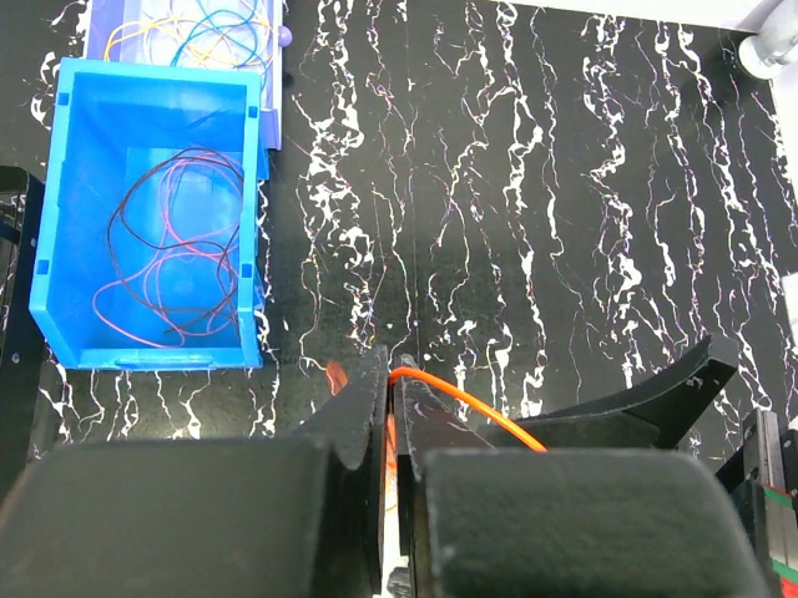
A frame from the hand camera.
The span of the blue bin at x=126, y=117 along its longest direction is 24.7 cm.
Width-wise, the blue bin at x=126, y=117 comes in at 14.9 cm.
